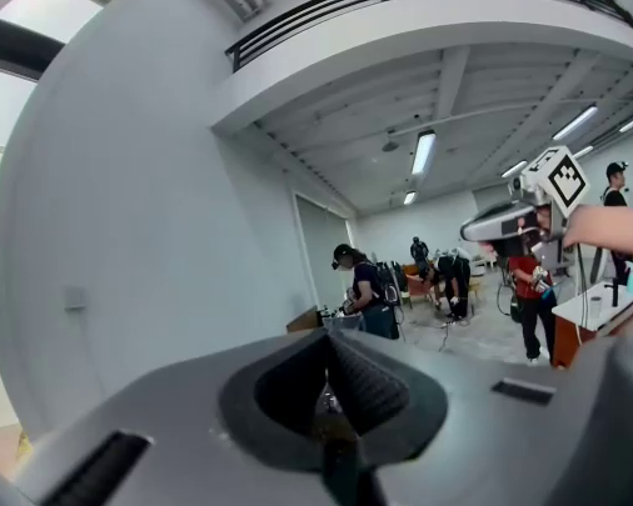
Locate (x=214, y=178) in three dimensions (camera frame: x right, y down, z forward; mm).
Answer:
(-692, -494, 1133)

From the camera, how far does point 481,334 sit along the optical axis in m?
1.85

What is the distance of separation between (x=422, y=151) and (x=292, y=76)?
177.3cm

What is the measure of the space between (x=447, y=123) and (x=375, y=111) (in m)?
1.00

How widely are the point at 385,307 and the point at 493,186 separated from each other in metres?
4.68

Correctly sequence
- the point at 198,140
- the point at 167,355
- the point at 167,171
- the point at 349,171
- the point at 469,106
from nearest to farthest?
1. the point at 167,355
2. the point at 167,171
3. the point at 198,140
4. the point at 469,106
5. the point at 349,171

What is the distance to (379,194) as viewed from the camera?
398.8cm

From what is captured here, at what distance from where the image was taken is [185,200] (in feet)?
3.03

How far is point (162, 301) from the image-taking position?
732 millimetres

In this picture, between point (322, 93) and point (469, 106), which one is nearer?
point (322, 93)

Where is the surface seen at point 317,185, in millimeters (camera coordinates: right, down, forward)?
(3, -995, 2666)

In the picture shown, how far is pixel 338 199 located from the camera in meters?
3.54

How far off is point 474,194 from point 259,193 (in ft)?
15.97

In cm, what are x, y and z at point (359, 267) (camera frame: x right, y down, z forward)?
(38.2, 13.7, 165.4)

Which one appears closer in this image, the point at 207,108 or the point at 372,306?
the point at 207,108

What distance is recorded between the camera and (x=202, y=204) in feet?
3.36

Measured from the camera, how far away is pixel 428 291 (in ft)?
10.79

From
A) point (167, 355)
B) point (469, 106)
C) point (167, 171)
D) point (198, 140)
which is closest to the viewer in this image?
point (167, 355)

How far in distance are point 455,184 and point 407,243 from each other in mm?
2072

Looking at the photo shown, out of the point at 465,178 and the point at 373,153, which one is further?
the point at 465,178

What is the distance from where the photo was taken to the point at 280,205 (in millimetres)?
1877

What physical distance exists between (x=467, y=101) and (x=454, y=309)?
9.586 ft

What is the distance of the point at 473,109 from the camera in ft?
4.91
